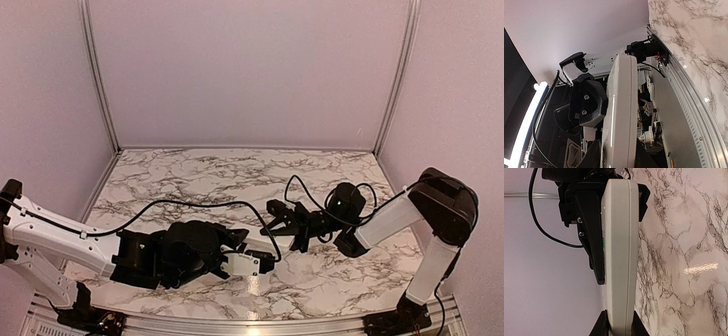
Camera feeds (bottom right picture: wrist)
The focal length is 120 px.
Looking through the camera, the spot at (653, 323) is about 11.1 in away.
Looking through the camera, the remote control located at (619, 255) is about 2.4 in away.
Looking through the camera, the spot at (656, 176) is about 11.5 in away.
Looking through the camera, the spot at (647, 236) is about 13.0 in away.
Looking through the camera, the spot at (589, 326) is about 24.2 in away.
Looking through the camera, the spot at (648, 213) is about 13.0 in away.
